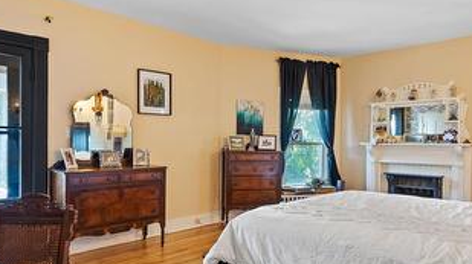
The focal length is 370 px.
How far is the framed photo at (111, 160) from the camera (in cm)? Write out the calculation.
Edge pixels: (99, 158), (121, 158)
Actual size: about 23.8 cm
Size in the image = 121 - 99 = 22 px
Distance = focal length * actual size / size in the image = 370 * 23.8 / 22 = 400.3 cm
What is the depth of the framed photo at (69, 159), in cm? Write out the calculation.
Edge pixels: (67, 148), (72, 170)
Actual size: about 22.8 cm
Size in the image = sqrt((72 - 67)^2 + (170 - 148)^2) = 23 px
Distance = focal length * actual size / size in the image = 370 * 22.8 / 23 = 366.8 cm
